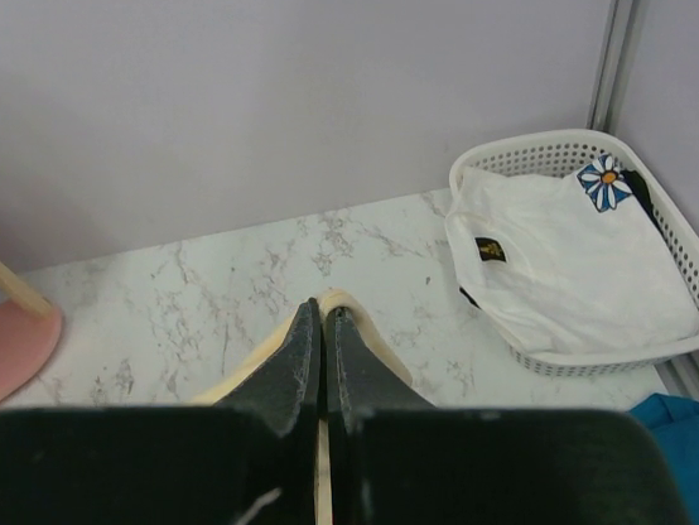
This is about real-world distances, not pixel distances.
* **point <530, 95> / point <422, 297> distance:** 31.5 cm
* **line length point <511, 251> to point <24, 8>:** 63.1 cm
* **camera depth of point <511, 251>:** 60.2 cm
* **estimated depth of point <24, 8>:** 53.2 cm
